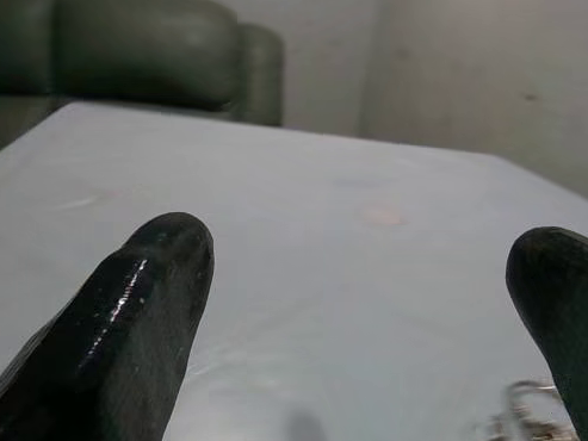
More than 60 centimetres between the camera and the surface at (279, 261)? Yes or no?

no

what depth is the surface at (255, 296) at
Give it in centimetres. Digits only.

31.4

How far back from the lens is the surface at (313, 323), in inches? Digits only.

11.6

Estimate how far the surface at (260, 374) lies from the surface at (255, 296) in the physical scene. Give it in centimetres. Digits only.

7.4

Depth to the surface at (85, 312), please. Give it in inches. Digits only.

2.6

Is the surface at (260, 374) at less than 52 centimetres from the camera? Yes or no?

yes

